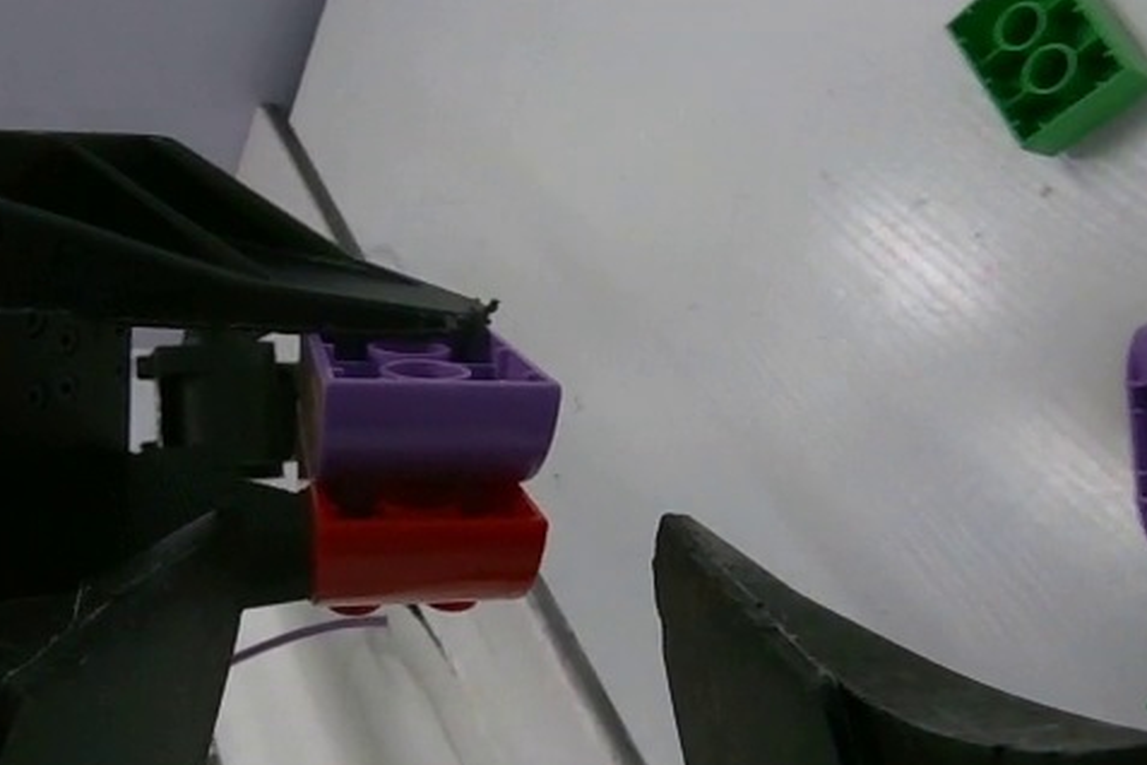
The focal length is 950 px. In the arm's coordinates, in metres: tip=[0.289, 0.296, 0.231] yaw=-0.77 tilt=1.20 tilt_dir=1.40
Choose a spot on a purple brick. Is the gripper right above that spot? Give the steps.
Purple brick: at (395, 410)
Where the gripper would land: (1088, 475)
Error right in the picture ≈ 0.016 m, after correcting for the viewing angle (in raw pixels, the point is left of the landing spot)
Error up in the picture ≈ 0.018 m
Picture right, in the arm's axes = (cos(yaw), sin(yaw)) = (cos(-0.77), sin(-0.77)) = (0.718, -0.696)
Picture up, in the arm's axes = (-sin(yaw), cos(yaw)) = (0.696, 0.718)
Move = error right × picture right + error up × picture up = 0.016 × (0.718, -0.696) + 0.018 × (0.696, 0.718) = (0.024, 0.002) m
Target = tip + move = (0.289, 0.296) + (0.024, 0.002) = (0.313, 0.298) m
Length of the move = √(0.024² + 0.002²) = 0.024 m
Lined up (within 0.02 m)? 0.024 ≥ 0.02, so no
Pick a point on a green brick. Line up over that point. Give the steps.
Green brick: at (1056, 61)
Where the gripper would land: (1088, 475)
Error right in the picture ≈ 0.000 m
Error up in the picture ≈ 0.115 m
Picture right, in the arm's axes = (cos(yaw), sin(yaw)) = (cos(-0.77), sin(-0.77)) = (0.718, -0.696)
Picture up, in the arm's axes = (-sin(yaw), cos(yaw)) = (0.696, 0.718)
Move = error right × picture right + error up × picture up = 0.000 × (0.718, -0.696) + 0.115 × (0.696, 0.718) = (0.080, 0.083) m
Target = tip + move = (0.289, 0.296) + (0.080, 0.083) = (0.369, 0.379) m
Length of the move = √(0.080² + 0.083²) = 0.115 m
Lined up before the move (within 0.02 m)? 0.115 ≥ 0.02, so no
